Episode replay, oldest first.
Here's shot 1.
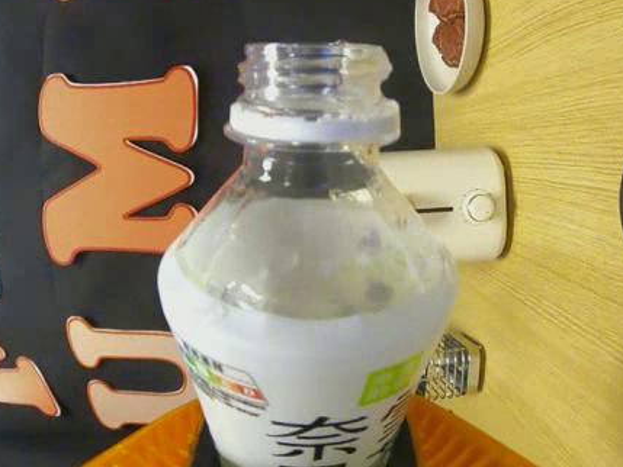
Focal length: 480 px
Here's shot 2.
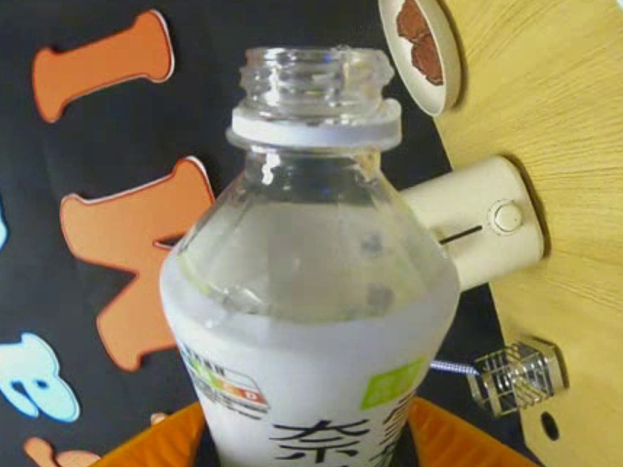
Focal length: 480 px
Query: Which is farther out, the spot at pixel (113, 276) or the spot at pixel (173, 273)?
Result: The spot at pixel (113, 276).
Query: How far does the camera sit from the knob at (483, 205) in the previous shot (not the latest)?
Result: About 400 millimetres.
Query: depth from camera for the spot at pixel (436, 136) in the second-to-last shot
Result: About 622 millimetres.
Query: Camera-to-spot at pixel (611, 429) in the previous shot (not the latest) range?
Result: About 255 millimetres.
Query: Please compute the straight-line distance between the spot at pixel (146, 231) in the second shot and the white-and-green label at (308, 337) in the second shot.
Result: About 703 millimetres.
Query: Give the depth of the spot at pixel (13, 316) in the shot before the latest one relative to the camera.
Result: About 761 millimetres.
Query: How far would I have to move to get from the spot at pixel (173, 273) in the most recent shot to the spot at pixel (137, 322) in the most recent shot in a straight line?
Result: About 736 millimetres.
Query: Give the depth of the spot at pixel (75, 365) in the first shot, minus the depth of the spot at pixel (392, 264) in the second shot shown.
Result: 699 millimetres.
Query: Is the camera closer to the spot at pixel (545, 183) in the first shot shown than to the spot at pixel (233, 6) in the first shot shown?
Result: Yes.
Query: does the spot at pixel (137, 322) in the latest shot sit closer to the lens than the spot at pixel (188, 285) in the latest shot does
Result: No.
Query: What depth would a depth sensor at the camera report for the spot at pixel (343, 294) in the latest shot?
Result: About 78 millimetres.
